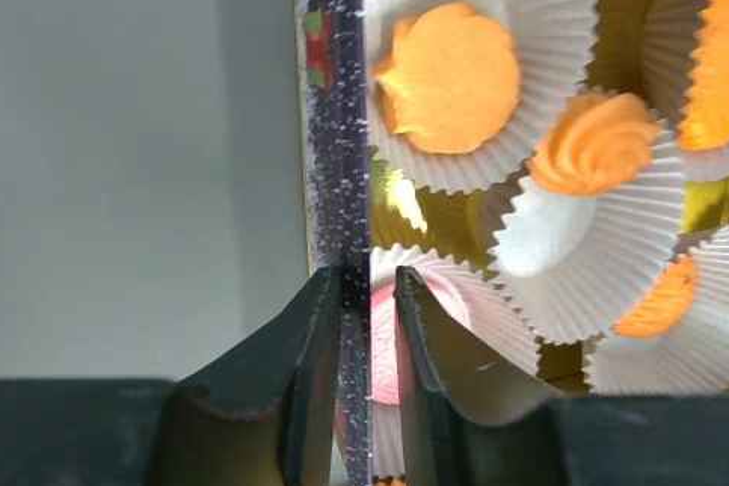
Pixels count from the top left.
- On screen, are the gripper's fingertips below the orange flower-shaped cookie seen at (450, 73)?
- Yes.
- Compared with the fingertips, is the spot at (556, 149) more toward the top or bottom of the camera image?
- Top.
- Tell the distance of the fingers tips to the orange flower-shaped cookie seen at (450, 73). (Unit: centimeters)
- Approximately 6.2 centimeters.
